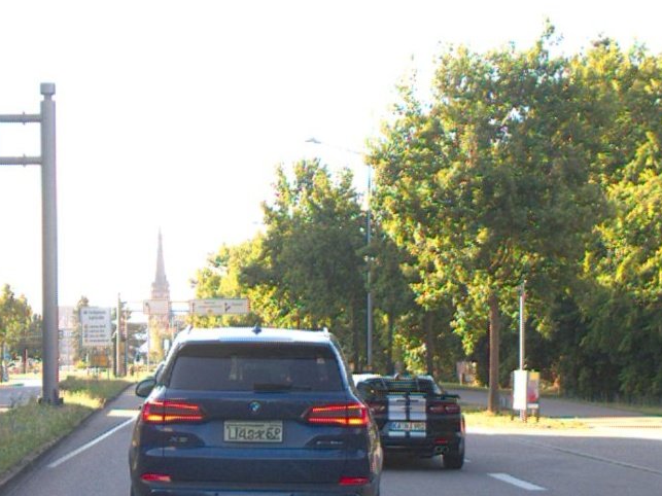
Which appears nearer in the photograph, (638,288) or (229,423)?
(229,423)

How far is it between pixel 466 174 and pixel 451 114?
2.56m

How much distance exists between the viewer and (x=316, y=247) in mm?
71256

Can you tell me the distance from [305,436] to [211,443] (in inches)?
26.4

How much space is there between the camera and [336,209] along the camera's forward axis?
74.6 m

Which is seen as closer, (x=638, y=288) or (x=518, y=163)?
(x=518, y=163)

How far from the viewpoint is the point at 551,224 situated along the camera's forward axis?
136ft

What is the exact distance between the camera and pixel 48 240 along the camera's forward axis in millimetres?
40679

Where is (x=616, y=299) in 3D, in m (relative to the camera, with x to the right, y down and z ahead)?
(9.37, 1.68, 55.68)

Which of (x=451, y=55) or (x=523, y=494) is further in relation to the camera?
(x=451, y=55)

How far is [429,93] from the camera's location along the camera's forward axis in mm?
44444

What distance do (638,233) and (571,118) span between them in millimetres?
16118

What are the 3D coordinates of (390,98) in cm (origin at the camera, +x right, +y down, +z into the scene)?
(154, -372, 4402)

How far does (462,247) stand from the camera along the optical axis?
139 ft

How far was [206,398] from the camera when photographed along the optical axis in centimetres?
1179

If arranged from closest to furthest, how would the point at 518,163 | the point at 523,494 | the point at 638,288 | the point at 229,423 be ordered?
1. the point at 229,423
2. the point at 523,494
3. the point at 518,163
4. the point at 638,288

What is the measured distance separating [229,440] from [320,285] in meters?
64.2

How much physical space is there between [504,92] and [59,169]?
1191cm

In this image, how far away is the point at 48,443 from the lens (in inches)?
1018

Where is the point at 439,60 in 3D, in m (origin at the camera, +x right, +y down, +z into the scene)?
(2.83, -4.71, 44.61)

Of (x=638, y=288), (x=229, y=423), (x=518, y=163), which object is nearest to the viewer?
(x=229, y=423)

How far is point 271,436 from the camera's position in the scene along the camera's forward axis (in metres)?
11.8

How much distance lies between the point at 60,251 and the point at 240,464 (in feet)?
97.7
